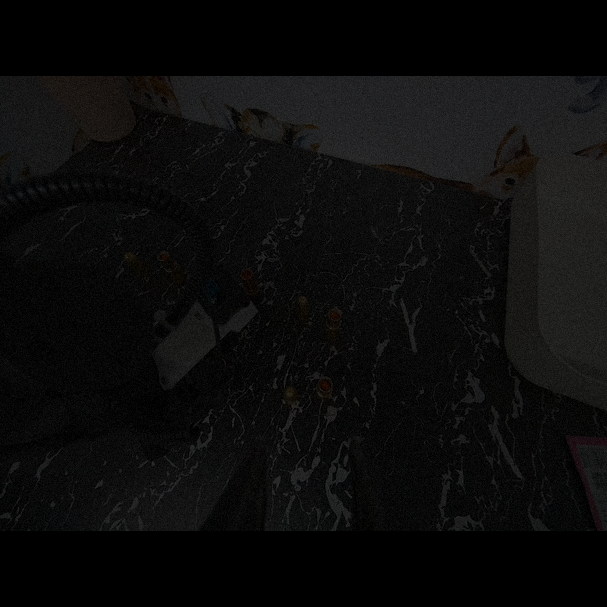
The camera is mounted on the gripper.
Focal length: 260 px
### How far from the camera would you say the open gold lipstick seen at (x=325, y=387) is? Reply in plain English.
From where the picture was taken, the open gold lipstick seen at (x=325, y=387) is about 11.2 in away.

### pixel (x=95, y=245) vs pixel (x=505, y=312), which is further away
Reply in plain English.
Ranking pixel (x=95, y=245) and pixel (x=505, y=312) by depth, the farther comes out as pixel (x=95, y=245).

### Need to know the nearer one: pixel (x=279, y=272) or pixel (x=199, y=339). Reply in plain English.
Between pixel (x=279, y=272) and pixel (x=199, y=339), the lens is nearest to pixel (x=199, y=339).

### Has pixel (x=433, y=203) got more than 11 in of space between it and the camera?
Yes

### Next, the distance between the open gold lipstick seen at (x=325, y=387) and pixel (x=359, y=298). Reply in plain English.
The open gold lipstick seen at (x=325, y=387) and pixel (x=359, y=298) are 6.0 in apart.

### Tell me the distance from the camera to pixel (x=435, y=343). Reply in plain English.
Along the camera's viewing axis, pixel (x=435, y=343) is 13.9 in out.

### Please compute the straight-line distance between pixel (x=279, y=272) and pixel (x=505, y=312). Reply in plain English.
As the crow flies, pixel (x=279, y=272) to pixel (x=505, y=312) is 13.6 in.

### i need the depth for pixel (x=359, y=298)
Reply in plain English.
As far as I can tell, pixel (x=359, y=298) is 15.3 in from the camera.

